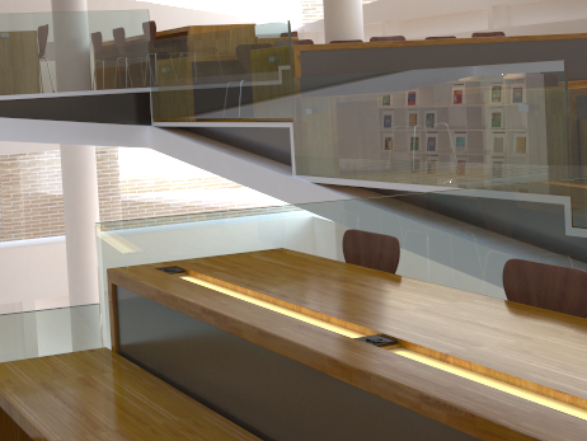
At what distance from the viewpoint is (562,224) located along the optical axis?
522 centimetres

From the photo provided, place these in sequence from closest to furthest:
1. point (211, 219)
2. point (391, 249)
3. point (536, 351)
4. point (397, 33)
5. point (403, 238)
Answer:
point (536, 351), point (391, 249), point (211, 219), point (403, 238), point (397, 33)

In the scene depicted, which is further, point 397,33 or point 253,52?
point 397,33

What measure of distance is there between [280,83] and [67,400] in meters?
5.63

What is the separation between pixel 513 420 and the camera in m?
2.25

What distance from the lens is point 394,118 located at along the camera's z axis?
7.80 meters

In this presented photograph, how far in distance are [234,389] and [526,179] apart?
3.86 metres

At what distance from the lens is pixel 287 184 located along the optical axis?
8964 millimetres

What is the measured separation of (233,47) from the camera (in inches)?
375

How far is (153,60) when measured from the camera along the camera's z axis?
1087 centimetres

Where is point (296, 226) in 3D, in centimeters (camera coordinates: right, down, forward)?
(1, 2, 470)

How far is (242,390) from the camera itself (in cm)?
331

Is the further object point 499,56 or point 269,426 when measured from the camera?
point 499,56

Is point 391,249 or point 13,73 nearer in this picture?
point 391,249

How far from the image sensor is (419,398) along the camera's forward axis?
97.2 inches

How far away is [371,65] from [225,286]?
5549 millimetres

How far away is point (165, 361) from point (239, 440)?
28.8 inches

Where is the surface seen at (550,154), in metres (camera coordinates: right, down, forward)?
(1.47, -0.39, 6.63)

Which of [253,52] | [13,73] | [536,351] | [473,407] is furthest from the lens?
[13,73]

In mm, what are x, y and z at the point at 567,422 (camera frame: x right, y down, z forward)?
(512, 378, 2227)

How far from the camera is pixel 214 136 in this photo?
34.4ft

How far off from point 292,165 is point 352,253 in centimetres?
457

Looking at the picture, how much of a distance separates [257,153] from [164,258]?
5415 millimetres
